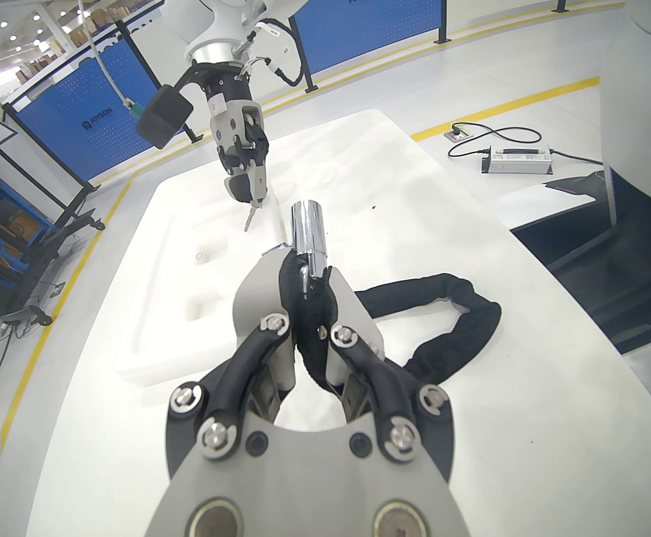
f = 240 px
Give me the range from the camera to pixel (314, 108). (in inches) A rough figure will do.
About 88 inches.
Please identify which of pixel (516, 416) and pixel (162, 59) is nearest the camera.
Pixel (516, 416).
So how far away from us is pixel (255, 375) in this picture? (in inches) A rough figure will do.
About 3 inches.
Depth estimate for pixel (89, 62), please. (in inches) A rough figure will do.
About 81 inches.
